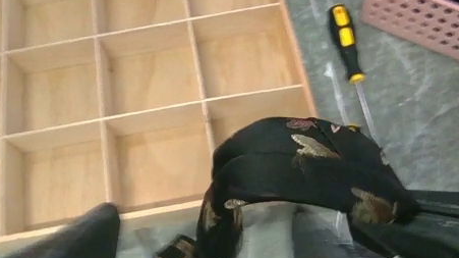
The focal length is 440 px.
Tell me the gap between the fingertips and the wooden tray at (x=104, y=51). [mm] About 424 mm.
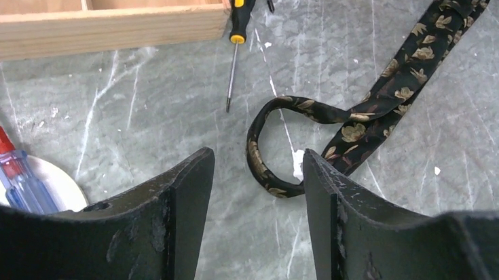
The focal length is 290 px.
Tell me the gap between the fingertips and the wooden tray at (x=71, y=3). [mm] About 238 mm.
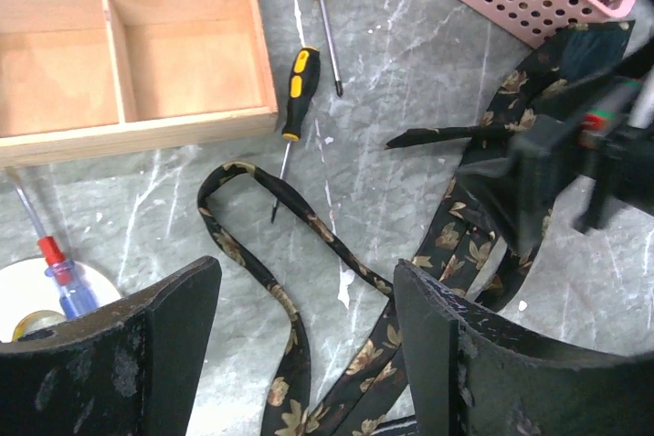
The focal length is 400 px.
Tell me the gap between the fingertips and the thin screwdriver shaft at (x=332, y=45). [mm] About 287 mm.
